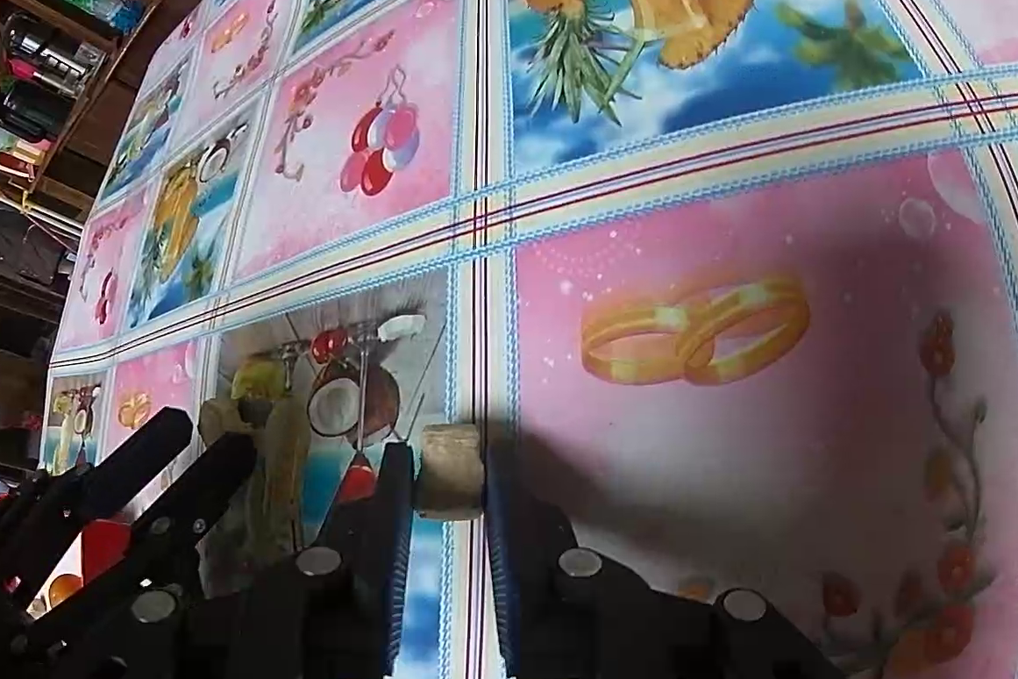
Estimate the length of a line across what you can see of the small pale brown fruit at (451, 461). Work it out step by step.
Physical size ≈ 2.3 cm
Opposite edges: (448, 520), (454, 423)
Size in pixels = √((454 - 448)² + (520 - 423)²) = 97 px
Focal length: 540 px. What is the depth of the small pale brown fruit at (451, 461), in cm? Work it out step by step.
Distance = focal length × physical size / size in pixels = 540 × 2.3 / 97 = 12.8 cm
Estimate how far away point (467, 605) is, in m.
0.124
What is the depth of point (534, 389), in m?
0.131
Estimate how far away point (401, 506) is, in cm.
9.5
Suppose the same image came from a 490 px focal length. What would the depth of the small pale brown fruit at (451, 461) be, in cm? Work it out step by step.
Distance = focal length × physical size / size in pixels = 490 × 2.3 / 97 = 11.6 cm
